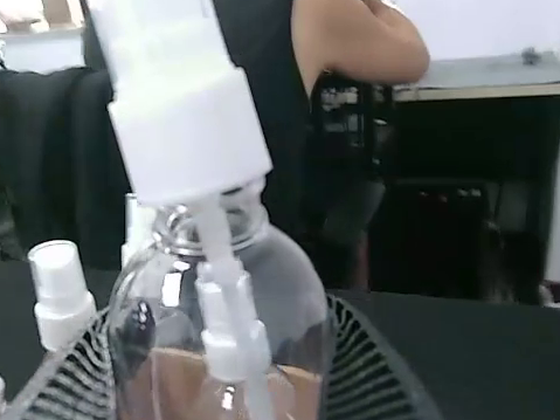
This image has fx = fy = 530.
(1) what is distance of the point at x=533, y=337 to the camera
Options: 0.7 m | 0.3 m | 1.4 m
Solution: 0.3 m
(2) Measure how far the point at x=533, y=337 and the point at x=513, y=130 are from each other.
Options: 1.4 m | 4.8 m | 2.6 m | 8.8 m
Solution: 1.4 m
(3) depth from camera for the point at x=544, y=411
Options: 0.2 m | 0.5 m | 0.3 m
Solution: 0.3 m
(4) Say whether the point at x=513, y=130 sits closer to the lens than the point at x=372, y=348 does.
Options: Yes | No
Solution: No
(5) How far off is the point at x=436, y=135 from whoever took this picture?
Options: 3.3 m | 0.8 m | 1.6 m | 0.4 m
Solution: 1.6 m
